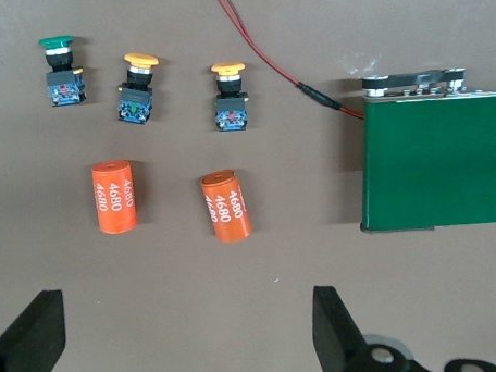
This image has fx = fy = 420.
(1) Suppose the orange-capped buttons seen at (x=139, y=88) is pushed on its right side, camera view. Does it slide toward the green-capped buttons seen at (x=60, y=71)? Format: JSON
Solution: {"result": "yes"}
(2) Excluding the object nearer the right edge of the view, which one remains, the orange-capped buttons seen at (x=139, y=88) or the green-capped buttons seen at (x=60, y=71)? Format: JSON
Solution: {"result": "the green-capped buttons"}
